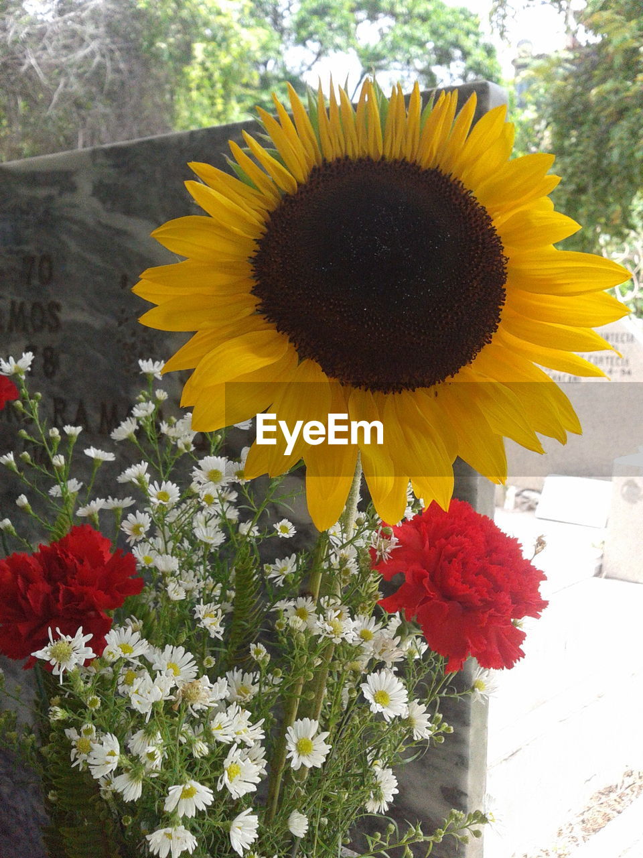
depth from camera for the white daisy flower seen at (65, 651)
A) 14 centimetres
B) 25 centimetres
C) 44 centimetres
C
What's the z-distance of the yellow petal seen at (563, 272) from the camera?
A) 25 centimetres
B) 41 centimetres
B
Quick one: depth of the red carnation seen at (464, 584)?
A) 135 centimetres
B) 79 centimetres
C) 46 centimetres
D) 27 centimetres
C
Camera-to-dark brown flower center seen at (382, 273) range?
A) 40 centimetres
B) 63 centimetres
A
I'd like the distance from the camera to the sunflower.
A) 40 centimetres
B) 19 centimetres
A
